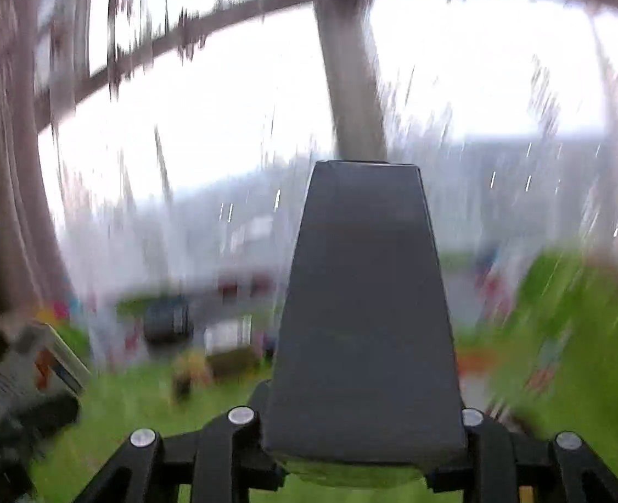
(1) Quick one: how much further out is the spot at [305, 278] than the spot at [271, 486] (cm)?
Solution: Around 2 cm
(2) Say how far the spot at [226, 344] is from the spot at [529, 106]. [cm]
Solution: Around 59 cm
(3) Roughly how much farther back than the spot at [226, 344] is the spot at [84, 279] (cm)?
Solution: Around 24 cm
(4) So how far away from us is the spot at [512, 76] in this picture (cm)?
Solution: Around 42 cm
(5) what's the real distance the spot at [305, 278] to the spot at [84, 279]
[cm]
Solution: Around 77 cm
(6) Need depth of the spot at [544, 176] from the camera. [cm]
Solution: Around 46 cm
(7) Could you work out the distance between the spot at [271, 486] and the spot at [512, 76] (cm)?
Solution: Around 59 cm
(8) the depth at the spot at [529, 106] (cm)?
Solution: Around 43 cm
